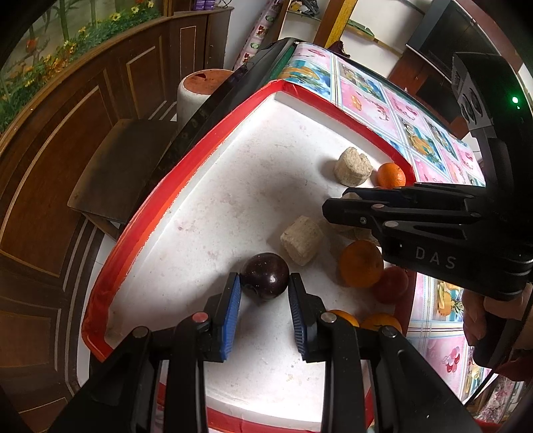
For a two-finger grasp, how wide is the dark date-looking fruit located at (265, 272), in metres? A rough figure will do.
0.03
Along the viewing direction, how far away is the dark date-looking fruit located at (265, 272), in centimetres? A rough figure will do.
11
